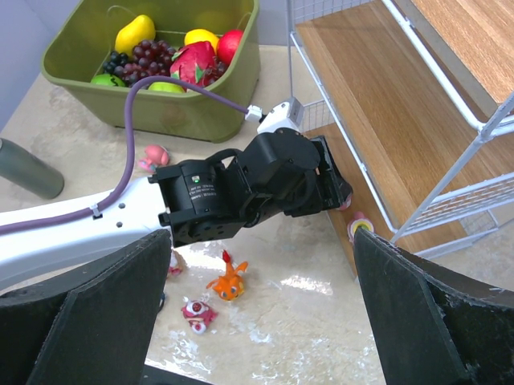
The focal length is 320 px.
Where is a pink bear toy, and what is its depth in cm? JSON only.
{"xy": [157, 156], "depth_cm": 61.4}
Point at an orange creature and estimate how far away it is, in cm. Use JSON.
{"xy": [229, 288], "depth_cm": 46.7}
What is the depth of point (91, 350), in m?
0.082
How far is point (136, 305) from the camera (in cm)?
11.0
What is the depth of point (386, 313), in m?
0.108
